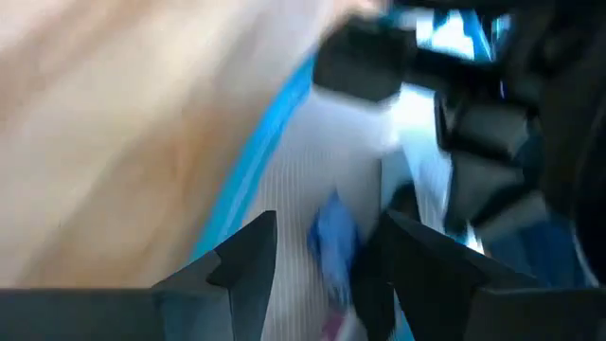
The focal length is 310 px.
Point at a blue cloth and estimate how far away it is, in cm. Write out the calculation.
Pixel: (333, 236)
Opposite edges: (326, 285), (339, 196)
Span in pixels = √((339 − 326)² + (285 − 196)²) = 90 px
True span ≈ 4.9 cm
Depth = focal length × true span / span in pixels = 310 × 4.9 / 90 = 16.9 cm
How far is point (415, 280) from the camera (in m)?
0.081
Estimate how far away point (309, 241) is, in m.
0.157
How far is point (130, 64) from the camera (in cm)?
11.7
